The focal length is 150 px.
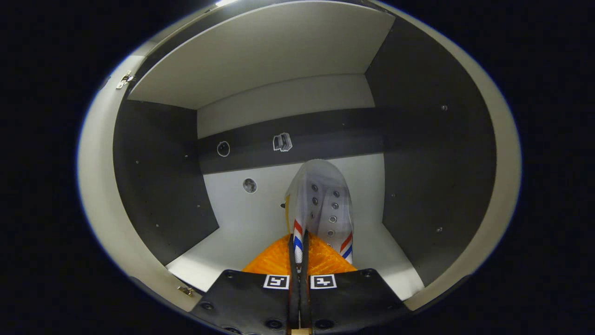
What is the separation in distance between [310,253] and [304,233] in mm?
30

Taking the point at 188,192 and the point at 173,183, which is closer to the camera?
the point at 173,183

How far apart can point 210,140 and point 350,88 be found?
14.60 inches

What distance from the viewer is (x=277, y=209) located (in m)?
0.333

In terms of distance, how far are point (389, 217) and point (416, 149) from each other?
0.607 feet

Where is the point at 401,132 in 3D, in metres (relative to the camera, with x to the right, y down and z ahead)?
(0.173, -0.072, 0.195)

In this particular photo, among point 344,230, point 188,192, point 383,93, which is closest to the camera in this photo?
point 344,230

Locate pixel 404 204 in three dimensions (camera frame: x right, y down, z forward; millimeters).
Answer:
(187, 67, 206)

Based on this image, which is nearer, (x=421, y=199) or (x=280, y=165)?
(x=421, y=199)

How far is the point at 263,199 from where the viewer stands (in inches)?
13.13

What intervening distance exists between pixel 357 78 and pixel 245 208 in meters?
0.453

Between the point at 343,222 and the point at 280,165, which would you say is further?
the point at 280,165

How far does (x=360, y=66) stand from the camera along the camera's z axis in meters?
0.227

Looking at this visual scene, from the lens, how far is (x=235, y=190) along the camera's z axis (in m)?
0.341

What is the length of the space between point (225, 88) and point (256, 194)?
0.987 feet

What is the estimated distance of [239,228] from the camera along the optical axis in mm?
359

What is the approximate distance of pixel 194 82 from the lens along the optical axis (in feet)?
0.640

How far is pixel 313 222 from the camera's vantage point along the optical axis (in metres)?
0.144

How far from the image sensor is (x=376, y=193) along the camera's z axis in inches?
11.71

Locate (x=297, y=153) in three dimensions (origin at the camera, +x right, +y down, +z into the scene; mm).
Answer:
(-1, -42, 307)

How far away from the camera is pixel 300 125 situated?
297mm

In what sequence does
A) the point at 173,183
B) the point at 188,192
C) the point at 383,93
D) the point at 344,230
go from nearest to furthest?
the point at 344,230 < the point at 383,93 < the point at 173,183 < the point at 188,192

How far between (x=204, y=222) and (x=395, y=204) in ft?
1.544
